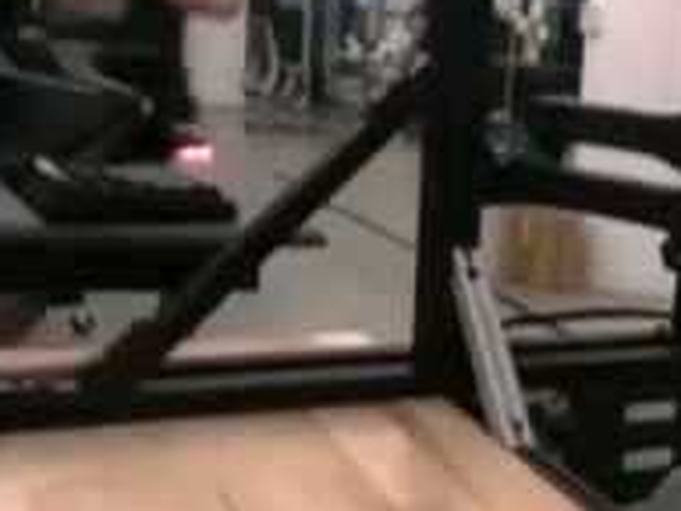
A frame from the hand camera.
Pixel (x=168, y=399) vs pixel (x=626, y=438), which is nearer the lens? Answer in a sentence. Pixel (x=168, y=399) is the nearer one.
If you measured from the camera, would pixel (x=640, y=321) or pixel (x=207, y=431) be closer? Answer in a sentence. It looks like pixel (x=207, y=431) is nearer.
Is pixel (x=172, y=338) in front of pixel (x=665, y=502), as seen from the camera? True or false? false
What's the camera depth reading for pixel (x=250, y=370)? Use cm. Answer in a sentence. That's 74.1 cm.
